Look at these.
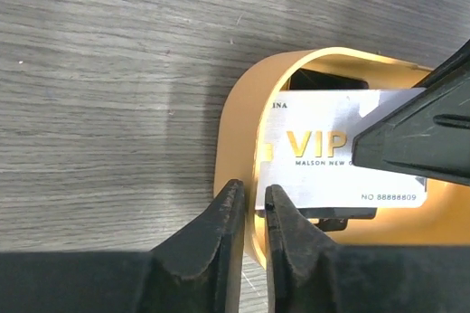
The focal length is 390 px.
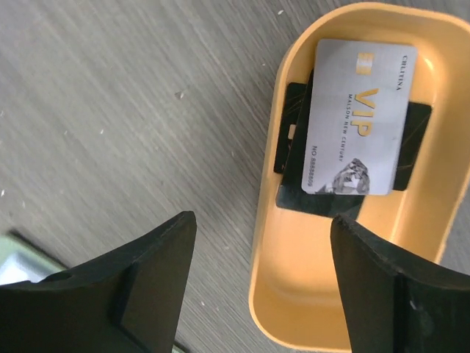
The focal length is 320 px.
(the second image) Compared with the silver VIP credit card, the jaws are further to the left in the image.
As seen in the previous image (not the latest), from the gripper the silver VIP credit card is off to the right.
